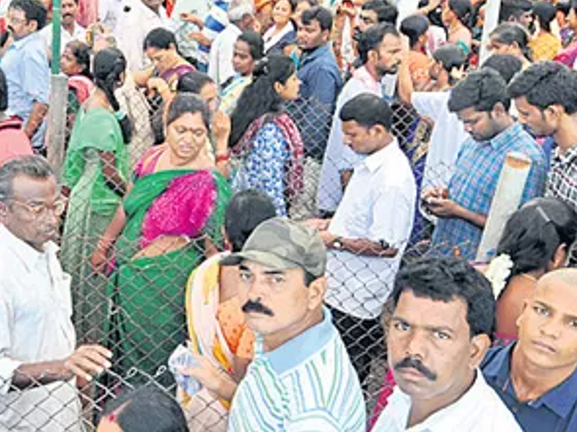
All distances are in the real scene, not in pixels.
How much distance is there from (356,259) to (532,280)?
1016 millimetres

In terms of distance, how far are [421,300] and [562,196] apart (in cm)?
189

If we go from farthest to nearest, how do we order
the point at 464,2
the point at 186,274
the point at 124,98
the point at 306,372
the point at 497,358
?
the point at 464,2, the point at 124,98, the point at 186,274, the point at 497,358, the point at 306,372

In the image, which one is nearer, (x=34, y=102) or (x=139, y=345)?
(x=139, y=345)

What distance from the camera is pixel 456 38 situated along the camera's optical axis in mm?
7025

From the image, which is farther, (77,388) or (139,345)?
(139,345)

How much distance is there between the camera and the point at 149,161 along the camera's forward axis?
3532 mm

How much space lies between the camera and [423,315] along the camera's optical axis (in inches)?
77.3

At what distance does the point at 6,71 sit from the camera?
17.1 feet

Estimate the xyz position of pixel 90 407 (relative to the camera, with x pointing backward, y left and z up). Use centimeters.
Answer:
(-288, 70, -68)

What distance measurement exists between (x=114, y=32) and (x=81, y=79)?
2.47 meters

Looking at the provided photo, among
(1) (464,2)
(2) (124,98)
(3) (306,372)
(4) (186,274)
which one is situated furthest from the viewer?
(1) (464,2)

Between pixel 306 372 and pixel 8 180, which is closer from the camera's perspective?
pixel 306 372

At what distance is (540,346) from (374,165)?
149cm

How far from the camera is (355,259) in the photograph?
3745 mm

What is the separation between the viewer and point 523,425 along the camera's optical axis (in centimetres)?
227

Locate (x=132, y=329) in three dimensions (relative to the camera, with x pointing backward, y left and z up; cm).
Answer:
(-332, 63, -46)

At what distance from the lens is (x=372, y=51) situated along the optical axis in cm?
535

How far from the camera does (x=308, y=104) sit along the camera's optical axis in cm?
552

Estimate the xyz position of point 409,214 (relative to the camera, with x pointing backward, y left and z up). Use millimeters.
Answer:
(-3604, -490, 8)

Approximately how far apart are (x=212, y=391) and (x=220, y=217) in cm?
116

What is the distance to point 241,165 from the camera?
13.9 feet

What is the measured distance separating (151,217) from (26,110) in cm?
239
